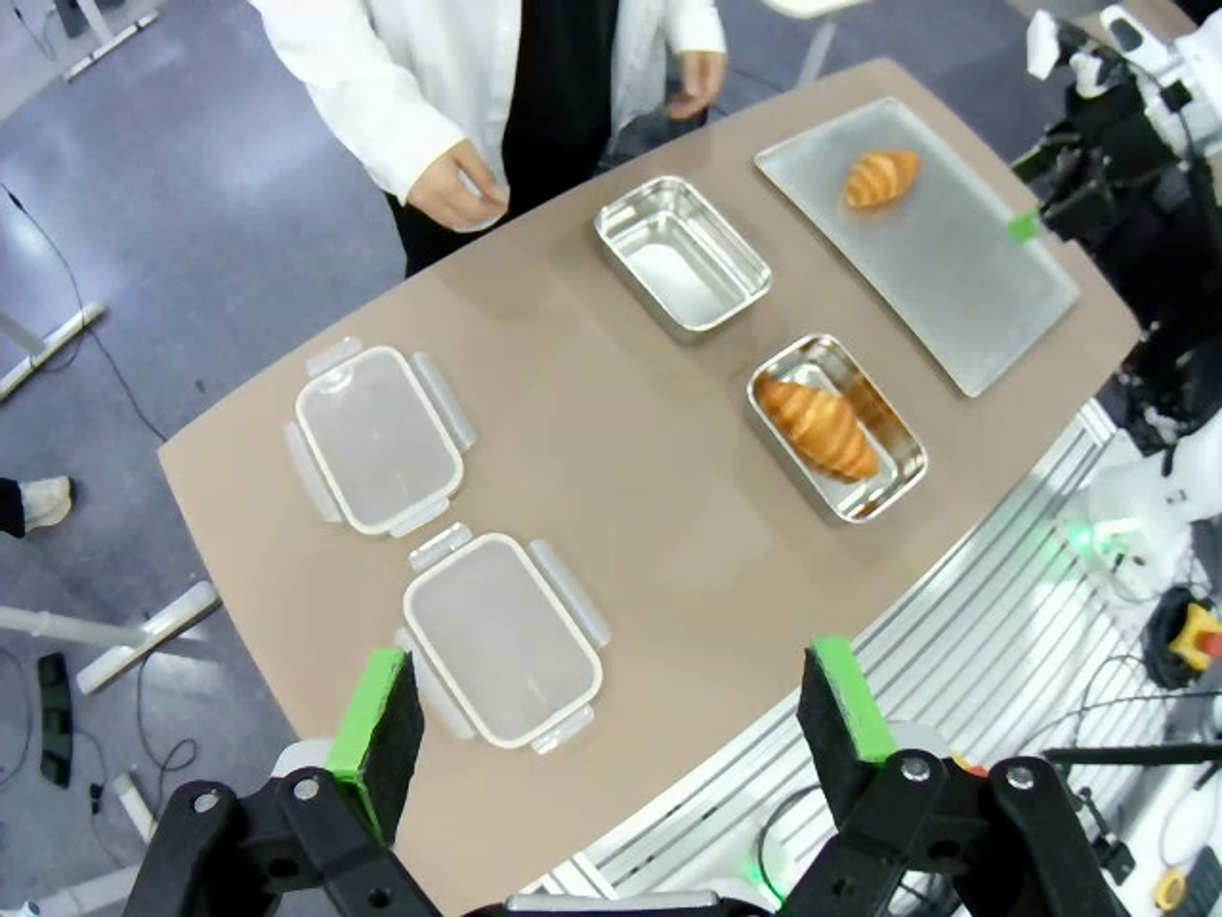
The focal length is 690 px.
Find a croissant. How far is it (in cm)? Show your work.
Position in the image: (816, 419)
Edges: (783, 380), (866, 478)
Apparent size = sqrt((866 - 783)^2 + (478 - 380)^2) = 128 px
Actual size: about 13.4 cm
Depth = focal length * actual size / apparent size = 690 * 13.4 / 128 = 72.2 cm
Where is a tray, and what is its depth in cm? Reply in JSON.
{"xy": [812, 362], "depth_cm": 72.3}
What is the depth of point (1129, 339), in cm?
80.5
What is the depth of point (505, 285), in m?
0.746
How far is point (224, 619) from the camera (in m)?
1.426
